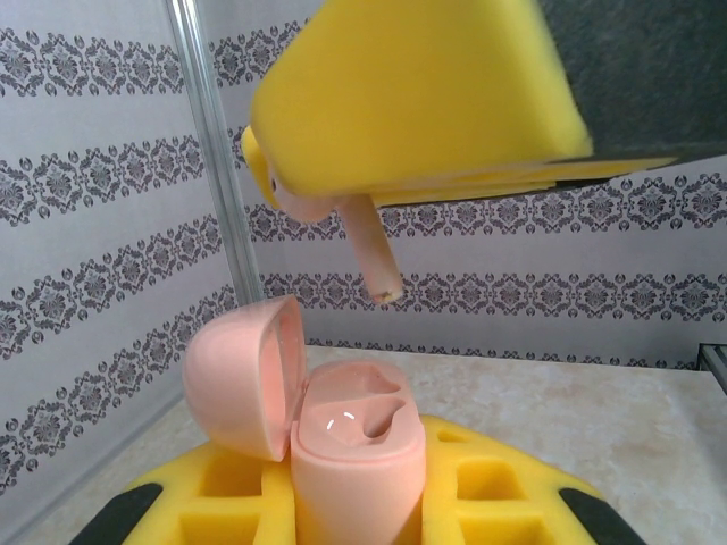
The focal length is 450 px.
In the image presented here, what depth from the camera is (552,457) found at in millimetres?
466

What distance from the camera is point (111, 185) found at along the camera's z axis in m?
0.60

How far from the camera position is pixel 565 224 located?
2.037 ft

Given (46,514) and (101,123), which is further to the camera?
(101,123)

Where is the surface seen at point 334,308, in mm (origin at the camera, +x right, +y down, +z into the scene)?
(-39, 58, 816)

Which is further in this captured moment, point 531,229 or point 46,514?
point 531,229

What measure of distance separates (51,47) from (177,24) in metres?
0.22

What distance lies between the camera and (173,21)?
0.69 meters

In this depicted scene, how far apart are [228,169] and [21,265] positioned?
1.196 feet

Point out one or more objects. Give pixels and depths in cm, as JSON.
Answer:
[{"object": "glossy moulded well", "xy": [375, 422], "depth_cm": 7.1}, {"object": "small pale pink stemmed earbud", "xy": [373, 256], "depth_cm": 7.2}, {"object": "domed pink lid", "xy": [244, 375], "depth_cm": 6.1}]

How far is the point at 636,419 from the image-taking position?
1.636ft

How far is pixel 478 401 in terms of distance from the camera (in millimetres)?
571

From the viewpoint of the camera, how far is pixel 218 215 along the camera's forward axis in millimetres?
798

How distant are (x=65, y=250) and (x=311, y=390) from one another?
0.58m

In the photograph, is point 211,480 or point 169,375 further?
point 169,375

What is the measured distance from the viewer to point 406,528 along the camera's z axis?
60 mm

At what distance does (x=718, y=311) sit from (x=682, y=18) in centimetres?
70.4

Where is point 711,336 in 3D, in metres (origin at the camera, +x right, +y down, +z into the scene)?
(0.487, 0.083, 0.604)
